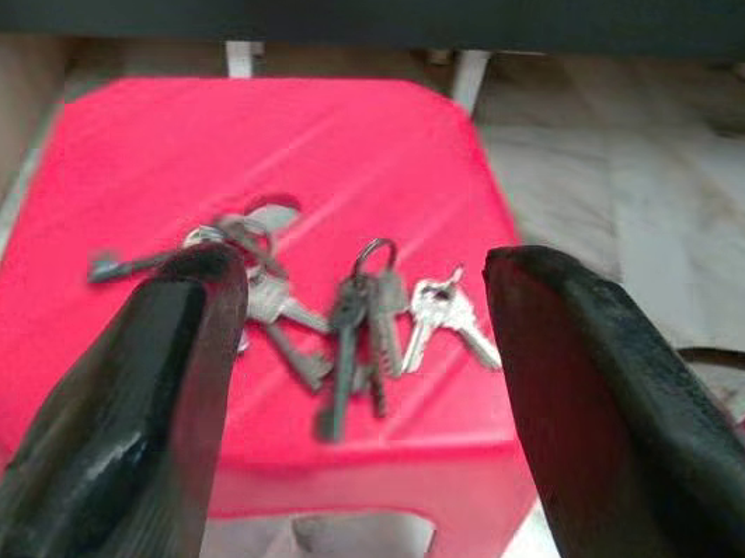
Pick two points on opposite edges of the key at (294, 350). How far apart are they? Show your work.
Physical size ≈ 3.2 cm
Opposite edges: (268, 324), (322, 377)
Size in pixels = √((322 − 268)² + (377 − 324)²) = 76 px
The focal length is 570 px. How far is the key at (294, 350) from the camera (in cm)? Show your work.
Distance = focal length × physical size ÷ size in pixels = 570 × 3.2 ÷ 76 = 24.0 cm
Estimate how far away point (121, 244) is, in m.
0.27
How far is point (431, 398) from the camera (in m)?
0.22
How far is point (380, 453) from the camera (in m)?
0.21
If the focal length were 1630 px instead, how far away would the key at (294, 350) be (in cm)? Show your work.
Distance = focal length × physical size ÷ size in pixels = 1630 × 3.2 ÷ 76 = 68.6 cm
